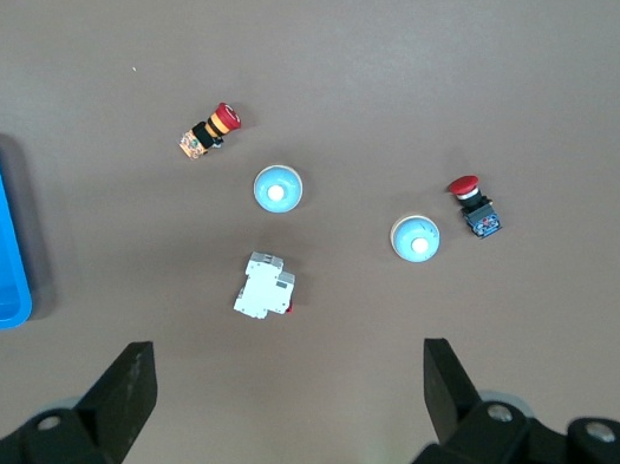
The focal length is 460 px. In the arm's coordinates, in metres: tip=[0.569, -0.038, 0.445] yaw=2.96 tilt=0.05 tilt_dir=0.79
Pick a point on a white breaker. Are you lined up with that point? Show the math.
White breaker: at (267, 289)
Going straight down, the gripper lands at: (317, 173)
Gap right in the image ≈ -0.067 m
Gap up in the image ≈ -0.148 m
Image right, in the arm's axes = (cos(yaw), sin(yaw)) = (cos(2.96), sin(2.96)) = (-0.984, 0.181)
Image up, in the arm's axes = (-sin(yaw), cos(yaw)) = (-0.181, -0.984)
Move = gap right × image right + gap up × image up = -0.067 × (-0.984, 0.181) + (-0.148) × (-0.181, -0.984) = (0.093, 0.134) m
New position = tip + move = (0.569, -0.038) + (0.093, 0.134) = (0.662, 0.096) m
Distance to move = √(0.093² + 0.134²) = 0.163 m
Lined up (within 0.02 m)? 0.163 ≥ 0.02, so no
